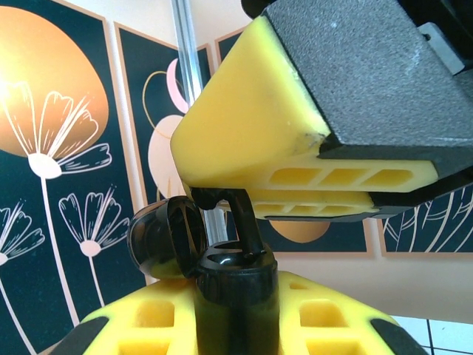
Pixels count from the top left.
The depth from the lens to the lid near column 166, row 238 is 7.2 cm.
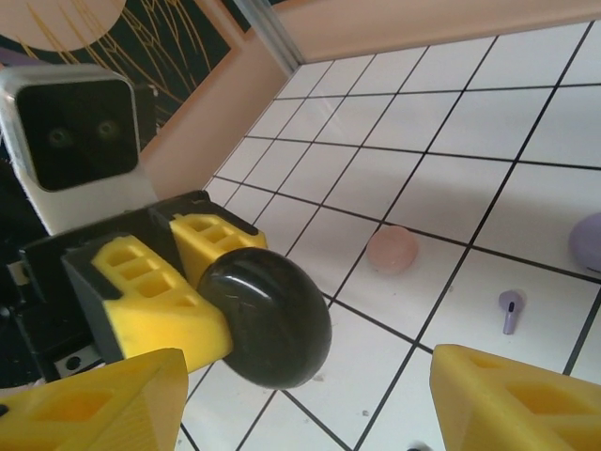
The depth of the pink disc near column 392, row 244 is 35.9 cm.
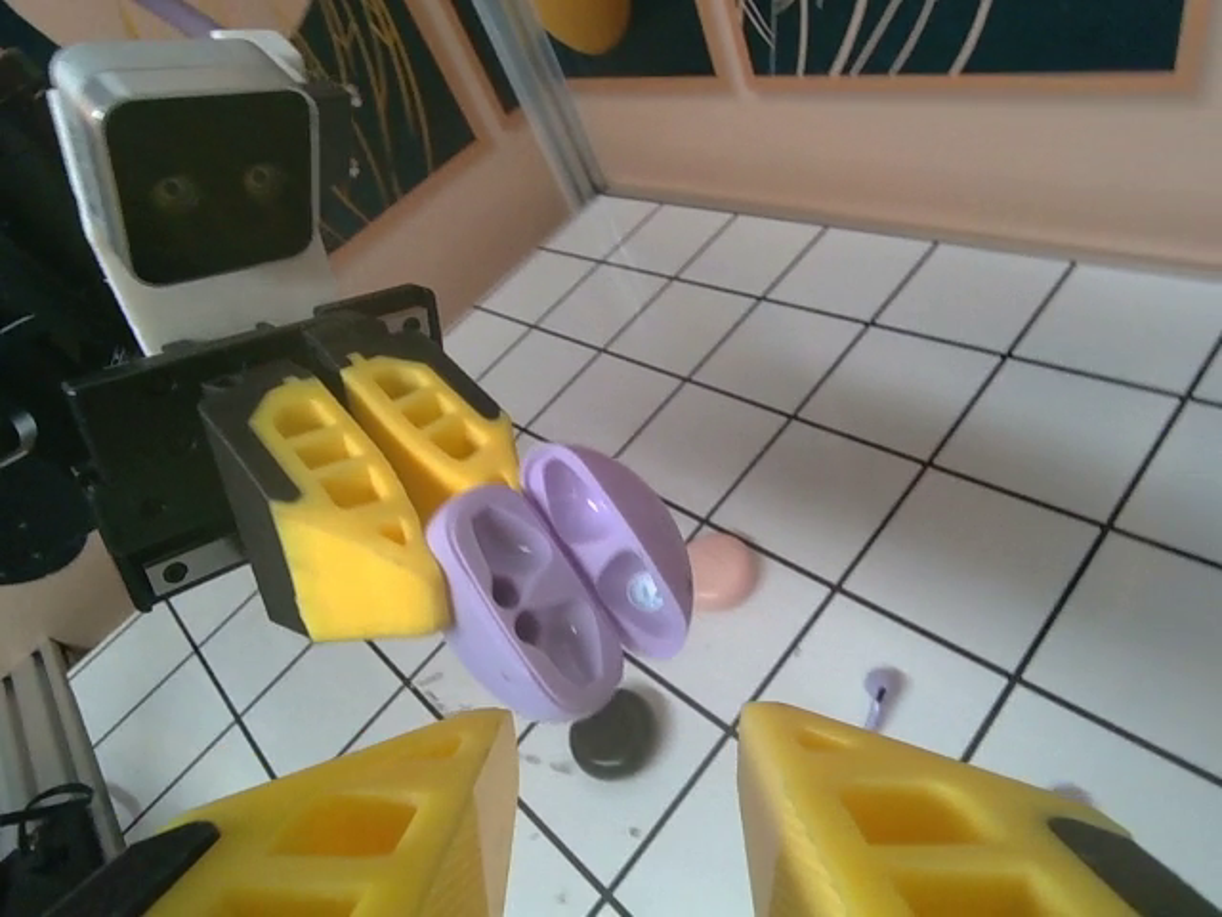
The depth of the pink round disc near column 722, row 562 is 44.4 cm.
